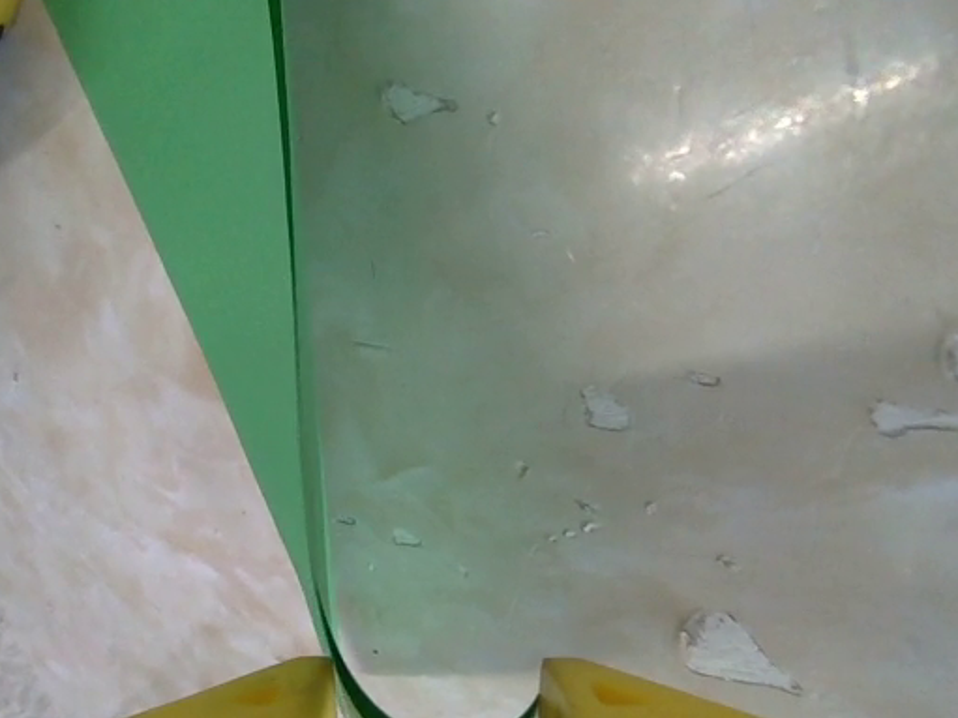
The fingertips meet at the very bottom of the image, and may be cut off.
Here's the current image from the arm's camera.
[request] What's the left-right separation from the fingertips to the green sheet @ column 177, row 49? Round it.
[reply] left: 2 inches
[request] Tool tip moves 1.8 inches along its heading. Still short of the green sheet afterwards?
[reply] yes
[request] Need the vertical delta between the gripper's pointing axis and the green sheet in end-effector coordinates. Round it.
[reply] up: 3 inches
